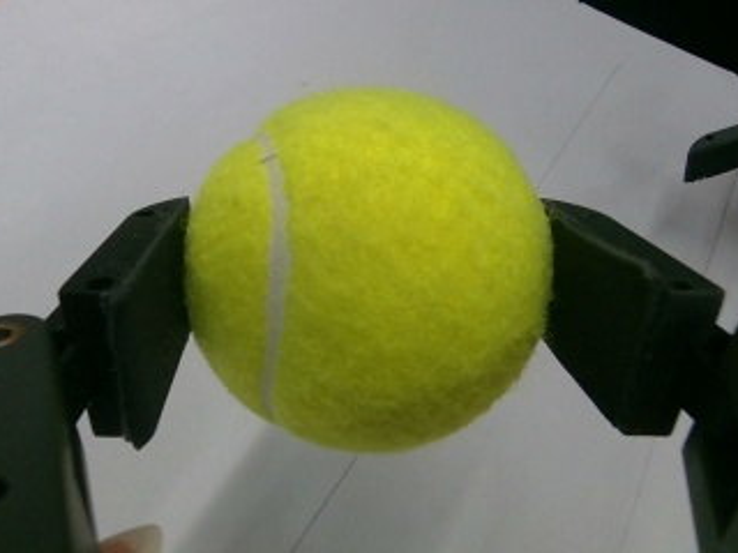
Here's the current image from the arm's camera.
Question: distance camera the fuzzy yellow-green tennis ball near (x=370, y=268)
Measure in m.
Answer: approx. 0.078 m

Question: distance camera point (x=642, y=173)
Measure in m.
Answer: approx. 0.305 m

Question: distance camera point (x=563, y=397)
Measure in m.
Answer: approx. 0.208 m

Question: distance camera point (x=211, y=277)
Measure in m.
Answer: approx. 0.087 m

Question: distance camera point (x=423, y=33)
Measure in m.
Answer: approx. 0.340 m

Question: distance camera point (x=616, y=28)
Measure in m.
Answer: approx. 0.407 m

